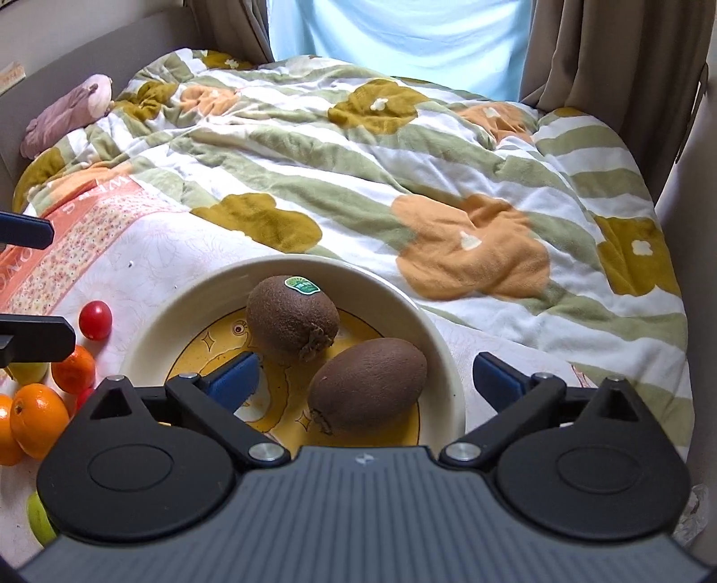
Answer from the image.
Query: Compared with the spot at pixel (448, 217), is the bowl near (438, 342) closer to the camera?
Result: Yes.
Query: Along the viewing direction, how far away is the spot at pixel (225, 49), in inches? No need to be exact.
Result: About 48 inches.
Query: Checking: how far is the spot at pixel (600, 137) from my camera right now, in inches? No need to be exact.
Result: About 25 inches.
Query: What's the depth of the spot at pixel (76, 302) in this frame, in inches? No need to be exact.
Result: About 9 inches.
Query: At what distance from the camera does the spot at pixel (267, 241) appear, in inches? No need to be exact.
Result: About 22 inches.
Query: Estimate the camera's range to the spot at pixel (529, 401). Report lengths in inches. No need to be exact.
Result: About 3 inches.
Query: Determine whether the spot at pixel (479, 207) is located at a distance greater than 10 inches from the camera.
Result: Yes.
